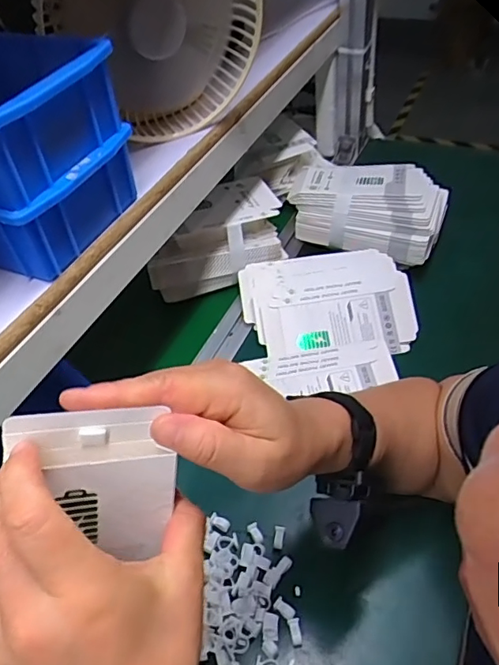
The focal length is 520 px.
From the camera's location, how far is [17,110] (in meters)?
0.30

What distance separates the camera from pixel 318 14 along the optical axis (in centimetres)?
73.3

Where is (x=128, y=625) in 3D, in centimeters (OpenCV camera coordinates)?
(-4.8, 11.7, 20.9)

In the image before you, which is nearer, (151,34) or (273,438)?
(273,438)

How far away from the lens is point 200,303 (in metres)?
0.69

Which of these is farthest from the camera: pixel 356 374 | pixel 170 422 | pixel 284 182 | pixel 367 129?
pixel 367 129

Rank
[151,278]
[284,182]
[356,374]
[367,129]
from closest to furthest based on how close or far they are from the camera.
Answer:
[356,374] < [151,278] < [284,182] < [367,129]

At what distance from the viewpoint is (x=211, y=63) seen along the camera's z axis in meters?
0.54

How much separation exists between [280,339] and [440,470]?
0.795 ft

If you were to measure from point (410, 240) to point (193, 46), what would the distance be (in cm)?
32.8

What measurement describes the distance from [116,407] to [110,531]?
0.220 feet

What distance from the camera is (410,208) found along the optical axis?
0.64 m

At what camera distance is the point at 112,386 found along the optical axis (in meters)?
0.24

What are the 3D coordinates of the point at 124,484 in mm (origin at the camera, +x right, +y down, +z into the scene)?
(-60, 72, 249)

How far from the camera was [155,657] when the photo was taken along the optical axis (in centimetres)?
21.6

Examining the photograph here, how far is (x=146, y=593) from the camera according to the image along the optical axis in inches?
8.78

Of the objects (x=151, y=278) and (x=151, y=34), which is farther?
(x=151, y=278)

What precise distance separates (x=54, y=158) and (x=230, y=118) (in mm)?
252

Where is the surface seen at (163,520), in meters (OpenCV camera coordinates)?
(-0.044, 0.096, 0.266)

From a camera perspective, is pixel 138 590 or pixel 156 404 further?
pixel 156 404

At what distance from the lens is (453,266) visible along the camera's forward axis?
656 mm

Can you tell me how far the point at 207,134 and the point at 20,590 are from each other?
0.44m

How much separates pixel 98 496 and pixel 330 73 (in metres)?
0.74
